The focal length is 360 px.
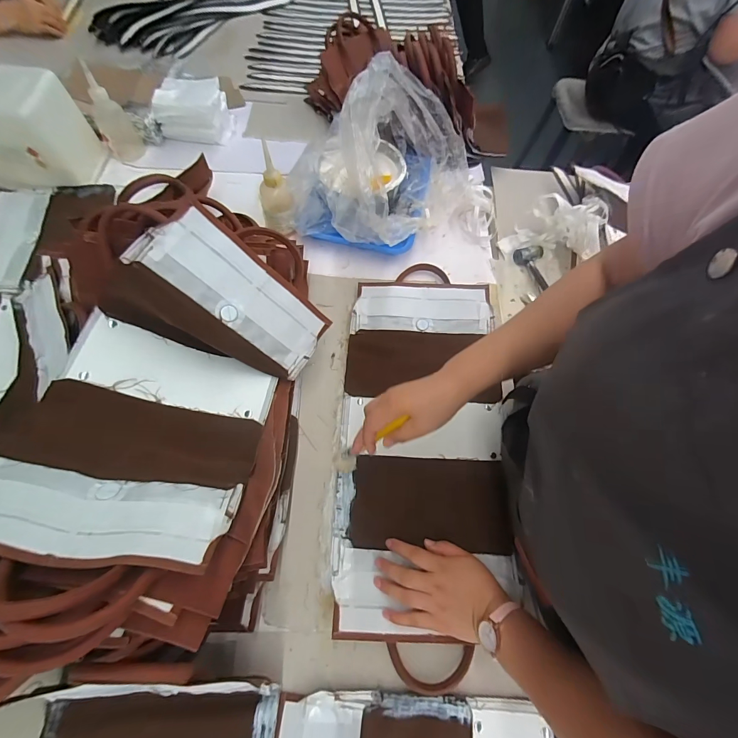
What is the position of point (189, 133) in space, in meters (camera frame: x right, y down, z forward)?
(-0.395, -0.518, 0.786)

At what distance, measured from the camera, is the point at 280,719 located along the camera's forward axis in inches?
15.55

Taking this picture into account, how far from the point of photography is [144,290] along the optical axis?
0.425 meters

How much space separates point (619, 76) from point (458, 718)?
1826mm

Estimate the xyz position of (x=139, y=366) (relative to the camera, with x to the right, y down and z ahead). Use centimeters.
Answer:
(-30.4, -0.3, 47.3)

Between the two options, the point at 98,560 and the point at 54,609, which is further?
the point at 98,560

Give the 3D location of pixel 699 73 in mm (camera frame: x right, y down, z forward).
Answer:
(1177, -1054, 1273)

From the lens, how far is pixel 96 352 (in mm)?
454

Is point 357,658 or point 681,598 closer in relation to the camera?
point 681,598

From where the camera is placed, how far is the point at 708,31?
3.642ft

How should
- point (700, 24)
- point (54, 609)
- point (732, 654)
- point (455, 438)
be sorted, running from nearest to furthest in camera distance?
1. point (732, 654)
2. point (54, 609)
3. point (455, 438)
4. point (700, 24)

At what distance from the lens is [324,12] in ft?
3.825

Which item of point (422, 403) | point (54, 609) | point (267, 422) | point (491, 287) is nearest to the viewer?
point (54, 609)

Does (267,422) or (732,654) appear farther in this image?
(267,422)

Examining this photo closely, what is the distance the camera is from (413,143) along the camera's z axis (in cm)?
73.3

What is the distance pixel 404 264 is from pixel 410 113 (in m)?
0.276

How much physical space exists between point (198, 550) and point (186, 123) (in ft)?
2.810

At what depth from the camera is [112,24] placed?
95.9 cm

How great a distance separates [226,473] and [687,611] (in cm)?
40.1

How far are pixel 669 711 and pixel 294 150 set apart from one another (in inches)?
39.51

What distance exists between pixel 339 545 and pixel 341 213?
49.1 centimetres

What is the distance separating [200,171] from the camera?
61.5 cm

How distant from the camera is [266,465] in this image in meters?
0.445
